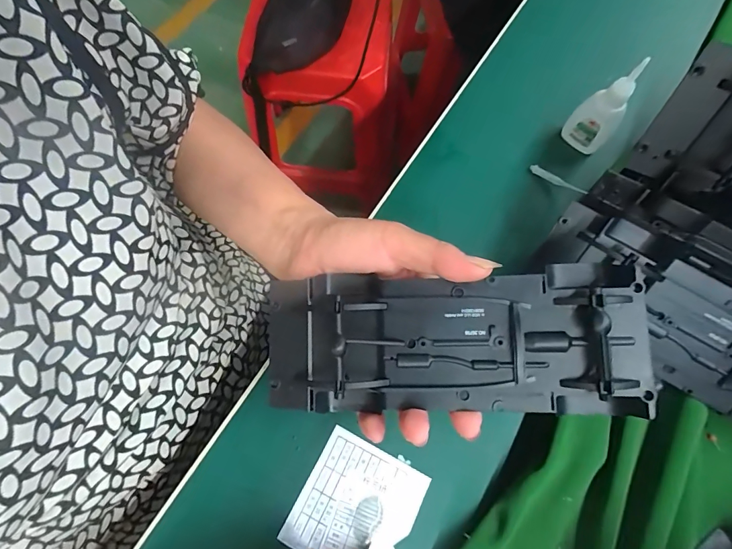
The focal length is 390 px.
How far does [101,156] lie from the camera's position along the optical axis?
7.85 inches

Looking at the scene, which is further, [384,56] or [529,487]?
[384,56]

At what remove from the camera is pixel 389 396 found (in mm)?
210

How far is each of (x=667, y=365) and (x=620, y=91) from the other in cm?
19.2

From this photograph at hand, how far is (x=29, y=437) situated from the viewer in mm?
191

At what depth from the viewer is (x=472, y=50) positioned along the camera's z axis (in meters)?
0.807

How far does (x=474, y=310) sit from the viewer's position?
0.672ft

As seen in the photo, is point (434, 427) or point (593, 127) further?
point (593, 127)

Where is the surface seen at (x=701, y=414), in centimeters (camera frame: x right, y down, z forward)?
(21.3, 8.9, 24.8)

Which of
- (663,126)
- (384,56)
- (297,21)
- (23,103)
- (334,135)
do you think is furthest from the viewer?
(334,135)

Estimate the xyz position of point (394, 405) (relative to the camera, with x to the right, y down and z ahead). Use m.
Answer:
(0.016, 0.069, 0.210)

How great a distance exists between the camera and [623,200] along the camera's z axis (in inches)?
9.48

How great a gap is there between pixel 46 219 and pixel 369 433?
0.194 meters

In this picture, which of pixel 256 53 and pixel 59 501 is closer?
pixel 59 501

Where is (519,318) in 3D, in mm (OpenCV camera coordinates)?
(78, 22, 199)

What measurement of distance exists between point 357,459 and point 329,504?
0.030 meters

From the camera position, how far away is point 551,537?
231mm

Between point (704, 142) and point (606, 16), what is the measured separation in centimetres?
32.0

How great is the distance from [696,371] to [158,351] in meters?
0.346

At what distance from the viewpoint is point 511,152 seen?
12.80 inches

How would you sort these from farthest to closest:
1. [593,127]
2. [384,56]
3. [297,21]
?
[384,56] → [297,21] → [593,127]

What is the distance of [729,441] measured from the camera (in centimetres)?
25.8

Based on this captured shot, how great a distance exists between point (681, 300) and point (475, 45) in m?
0.742
